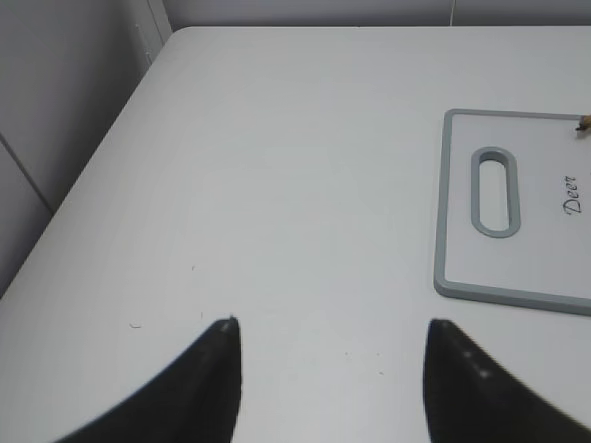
fingers to the board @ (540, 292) forward along the gripper's axis (millimeters) = 233
L/R of the board w.r.t. gripper = right
